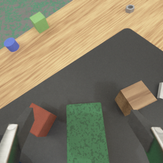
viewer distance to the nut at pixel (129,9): 30.2 cm.
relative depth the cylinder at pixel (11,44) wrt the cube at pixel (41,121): 10.4 cm.
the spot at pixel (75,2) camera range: 35.5 cm.
